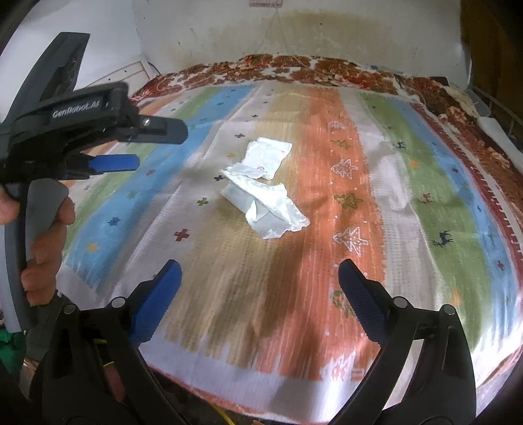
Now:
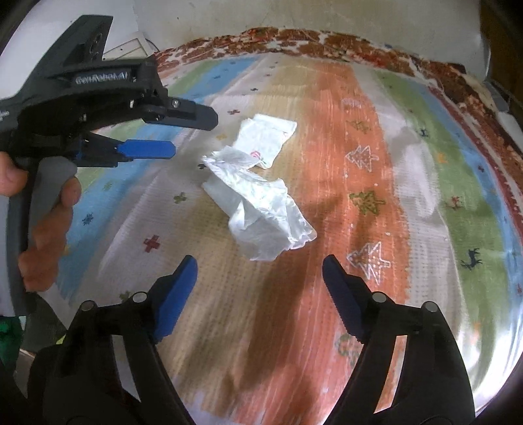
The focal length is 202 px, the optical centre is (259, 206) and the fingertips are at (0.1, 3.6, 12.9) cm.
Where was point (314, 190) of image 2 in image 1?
[307, 193]
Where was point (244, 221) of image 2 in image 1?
[256, 215]
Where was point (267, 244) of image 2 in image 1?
[275, 229]
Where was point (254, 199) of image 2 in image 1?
[263, 199]
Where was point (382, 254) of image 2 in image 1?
[360, 235]
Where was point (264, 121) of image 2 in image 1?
[266, 143]
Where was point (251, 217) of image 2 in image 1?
[261, 213]
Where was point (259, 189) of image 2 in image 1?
[266, 192]
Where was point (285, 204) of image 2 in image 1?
[285, 203]
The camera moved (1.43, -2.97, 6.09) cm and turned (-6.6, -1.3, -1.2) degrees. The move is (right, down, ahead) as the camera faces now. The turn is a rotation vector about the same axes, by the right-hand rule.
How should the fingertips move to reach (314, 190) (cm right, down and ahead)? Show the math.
Match in image 1: (307, 193)
Lens distortion: small
Without the rotation = (307, 193) rotated by (6.6, 1.3, 1.2) degrees = (313, 170)
Parallax in y = 170 - 190 = -20 px
Pixels from centre = 170 - 206 = -36 px
Depth = (focal length * move down - pixels from centre * move ahead) / parallax = (202 * (-2.97) - (-36) * 6.09) / (-20) = (-599.94 - (-219.24)) / (-20) = -380.7 / (-20) = 19.0 cm
Right of the camera: about 5.4 cm
Down from the camera: about -1.6 cm
Offset = (right, down, depth) - fingertips = (5.4, -1.6, 19.0) - (0.1, 3.6, 12.9) = (5.3, -5.2, 6.1) cm
Between the fingers? no
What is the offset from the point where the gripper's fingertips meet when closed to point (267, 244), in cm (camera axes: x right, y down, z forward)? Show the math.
Match in image 1: (275, 229)
Lens distortion: small
Without the rotation = (275, 229) rotated by (6.6, 1.3, 1.2) degrees = (279, 206)
Parallax in y = 206 - 244 = -38 px
Pixels from centre = 206 - 206 = 0 px
Depth = (focal length * move down - pixels from centre * move ahead) / parallax = (202 * (-2.97) - 0 * 6.09) / (-38) = (-599.94 - 0) / (-38) = -599.94 / (-38) = 15.8 cm
Right of the camera = (x - centre x) * depth / focal length = (267 - 259) * 15.8 / 202 = 0.6 cm
Down from the camera = (y - centre y) * depth / focal length = (244 - 206) * 15.8 / 202 = 3.0 cm
Offset = (right, down, depth) - fingertips = (0.6, 3.0, 15.8) - (0.1, 3.6, 12.9) = (0.5, -0.6, 2.9) cm
Between the fingers? no
